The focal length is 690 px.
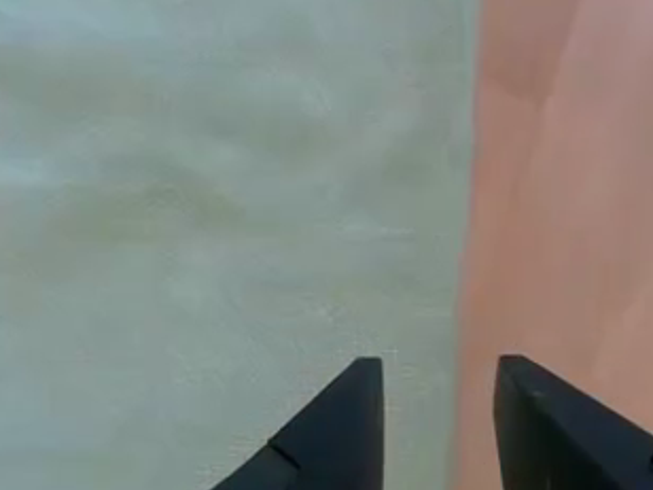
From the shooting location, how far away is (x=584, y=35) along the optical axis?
11.11 inches

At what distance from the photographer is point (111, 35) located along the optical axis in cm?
26.2

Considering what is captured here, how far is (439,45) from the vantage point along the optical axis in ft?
0.899

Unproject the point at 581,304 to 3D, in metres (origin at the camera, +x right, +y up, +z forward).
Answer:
(0.098, -0.023, 0.256)

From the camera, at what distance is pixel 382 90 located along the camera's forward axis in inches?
10.53

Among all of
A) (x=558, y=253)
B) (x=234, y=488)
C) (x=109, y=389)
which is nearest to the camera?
(x=234, y=488)

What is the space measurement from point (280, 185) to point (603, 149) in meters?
0.130

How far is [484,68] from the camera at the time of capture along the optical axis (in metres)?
0.274

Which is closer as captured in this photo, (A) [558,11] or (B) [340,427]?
(B) [340,427]

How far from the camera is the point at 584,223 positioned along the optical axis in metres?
0.263

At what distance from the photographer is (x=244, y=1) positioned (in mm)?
270

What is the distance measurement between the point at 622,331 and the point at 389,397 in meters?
0.095

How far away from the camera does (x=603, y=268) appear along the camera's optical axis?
260 millimetres

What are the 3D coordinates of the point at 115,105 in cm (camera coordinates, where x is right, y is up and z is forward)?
(-7.6, 5.0, 25.6)

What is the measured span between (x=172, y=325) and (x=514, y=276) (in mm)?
126

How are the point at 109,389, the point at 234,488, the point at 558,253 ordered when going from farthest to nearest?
the point at 558,253 → the point at 109,389 → the point at 234,488

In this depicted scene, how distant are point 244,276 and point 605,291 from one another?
13.7 cm

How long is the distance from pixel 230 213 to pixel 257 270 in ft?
0.076

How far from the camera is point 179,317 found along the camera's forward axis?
0.240 m

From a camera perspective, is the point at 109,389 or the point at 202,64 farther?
the point at 202,64

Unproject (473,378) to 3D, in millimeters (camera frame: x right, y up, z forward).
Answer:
(54, -49, 245)

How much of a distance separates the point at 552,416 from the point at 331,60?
21.0cm

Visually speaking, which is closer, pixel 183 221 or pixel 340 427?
pixel 340 427
